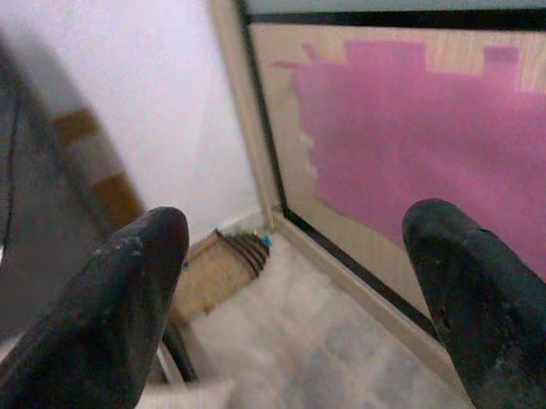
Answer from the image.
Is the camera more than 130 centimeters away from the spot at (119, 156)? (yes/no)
No
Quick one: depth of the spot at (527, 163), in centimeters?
Around 41.5 centimeters
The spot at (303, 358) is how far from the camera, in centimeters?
Around 87.5 centimeters
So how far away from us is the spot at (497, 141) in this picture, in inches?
Around 17.1 inches
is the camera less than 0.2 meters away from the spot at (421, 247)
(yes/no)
Yes
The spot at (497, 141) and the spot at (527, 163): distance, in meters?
Around 0.042 meters
